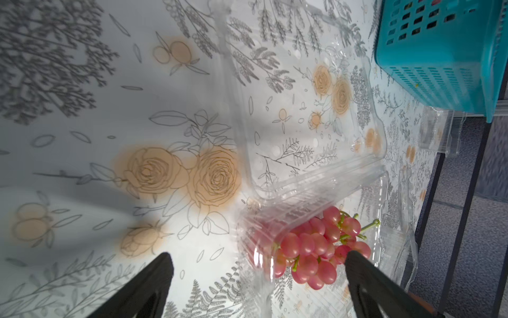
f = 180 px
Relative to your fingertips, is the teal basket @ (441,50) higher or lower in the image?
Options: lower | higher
higher
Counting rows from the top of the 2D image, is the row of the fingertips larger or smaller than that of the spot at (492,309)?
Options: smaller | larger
smaller
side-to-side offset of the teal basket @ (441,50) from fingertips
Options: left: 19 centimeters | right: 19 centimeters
right: 19 centimeters
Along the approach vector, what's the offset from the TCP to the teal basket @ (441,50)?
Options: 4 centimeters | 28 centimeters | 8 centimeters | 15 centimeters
15 centimeters
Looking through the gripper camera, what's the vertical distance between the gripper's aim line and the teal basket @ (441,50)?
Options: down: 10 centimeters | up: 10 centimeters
up: 10 centimeters
